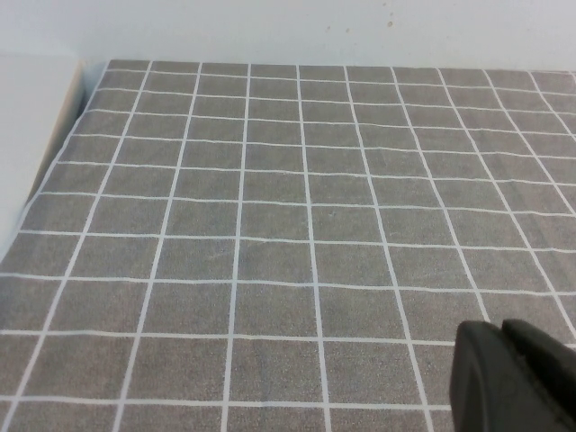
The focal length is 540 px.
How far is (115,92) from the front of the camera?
0.530 m

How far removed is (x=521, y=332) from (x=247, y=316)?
232mm

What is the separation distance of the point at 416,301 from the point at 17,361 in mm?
231

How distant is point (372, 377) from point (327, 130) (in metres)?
0.266

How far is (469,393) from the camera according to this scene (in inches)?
3.98

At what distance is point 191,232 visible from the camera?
377mm

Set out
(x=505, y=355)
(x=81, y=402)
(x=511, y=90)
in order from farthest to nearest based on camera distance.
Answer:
(x=511, y=90) > (x=81, y=402) > (x=505, y=355)

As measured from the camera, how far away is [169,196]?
0.407 metres

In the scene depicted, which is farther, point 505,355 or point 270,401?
point 270,401

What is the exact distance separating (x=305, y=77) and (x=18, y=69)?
29.5cm

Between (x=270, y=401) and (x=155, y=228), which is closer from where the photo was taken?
(x=270, y=401)

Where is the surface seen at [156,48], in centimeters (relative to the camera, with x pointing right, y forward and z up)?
(-13.8, 58.8, 18.9)

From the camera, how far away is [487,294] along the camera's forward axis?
1.147 feet

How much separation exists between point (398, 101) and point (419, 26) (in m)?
0.099

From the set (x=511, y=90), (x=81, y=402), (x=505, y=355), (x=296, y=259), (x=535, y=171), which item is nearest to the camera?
(x=505, y=355)

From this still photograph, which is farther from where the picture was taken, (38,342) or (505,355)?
(38,342)

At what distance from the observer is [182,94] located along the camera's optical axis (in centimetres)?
53.8

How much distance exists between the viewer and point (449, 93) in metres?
0.578

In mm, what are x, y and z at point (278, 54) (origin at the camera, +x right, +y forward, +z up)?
(-7, 602, 187)

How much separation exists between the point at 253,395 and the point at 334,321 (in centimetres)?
6.9

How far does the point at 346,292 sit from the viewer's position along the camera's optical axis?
0.343 m

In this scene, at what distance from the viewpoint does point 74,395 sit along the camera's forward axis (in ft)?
0.906

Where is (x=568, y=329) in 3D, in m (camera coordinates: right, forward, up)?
(0.172, 0.332, -0.065)
